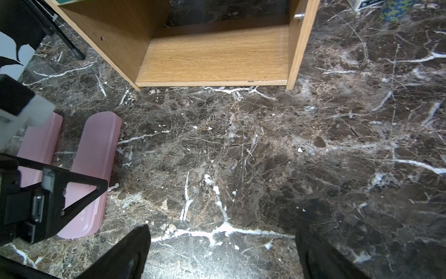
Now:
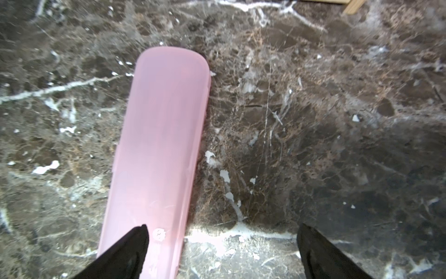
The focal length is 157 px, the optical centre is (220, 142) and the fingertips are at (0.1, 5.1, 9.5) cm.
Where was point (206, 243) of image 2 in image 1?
[203, 237]
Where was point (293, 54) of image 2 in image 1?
[257, 114]
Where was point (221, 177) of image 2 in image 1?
[214, 190]
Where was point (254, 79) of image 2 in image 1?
[234, 130]
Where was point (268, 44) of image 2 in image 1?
[242, 110]
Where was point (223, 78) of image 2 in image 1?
[216, 130]
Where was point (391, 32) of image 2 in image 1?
[317, 97]
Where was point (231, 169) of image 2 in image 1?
[220, 185]
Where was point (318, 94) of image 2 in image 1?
[274, 136]
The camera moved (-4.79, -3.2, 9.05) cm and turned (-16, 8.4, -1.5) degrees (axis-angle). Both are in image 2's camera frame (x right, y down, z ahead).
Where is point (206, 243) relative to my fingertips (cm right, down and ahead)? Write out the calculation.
Match in image 1: (203, 237)
Lens distortion: small
Without the rotation = (203, 237) rotated by (16, -8.4, 1.5) degrees = (181, 185)
Parallax in y = 185 - 243 = -58 px
Pixels from centre = 185 - 142 = 43 px
Depth = (focal length * move down - pixels from centre * move ahead) / parallax = (157 * (-3.2) - 43 * 9.05) / (-58) = (-502.4 - 389.15) / (-58) = -891.55 / (-58) = 15.4 cm
Right of the camera ~ -1.4 cm
Down from the camera ~ 9.3 cm
Offset = (right, down, depth) - fingertips = (-1.4, 9.3, 15.4) - (0.1, 5.1, 9.5) = (-1.5, 4.2, 5.9) cm
If I closed now, would that point be between the fingertips? no
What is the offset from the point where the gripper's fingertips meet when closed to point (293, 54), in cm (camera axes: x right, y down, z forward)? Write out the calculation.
Match in image 1: (257, 114)
Lens distortion: small
Without the rotation = (257, 114) rotated by (16, -8.4, 1.5) degrees = (237, 67)
Parallax in x = 237 - 293 = -56 px
Pixels from centre = 237 - 220 = 17 px
Depth = (focal length * move right - pixels from centre * move ahead) / parallax = (157 * (-4.79) - 17 * 9.05) / (-56) = (-752.03 - 153.85) / (-56) = -905.88 / (-56) = 16.2 cm
Right of the camera ~ 7.5 cm
Down from the camera ~ -8.5 cm
Offset = (right, down, depth) - fingertips = (7.5, -8.5, 16.2) - (0.1, 5.1, 9.5) = (7.4, -13.6, 6.7) cm
If I closed now, would that point be between the fingertips? no
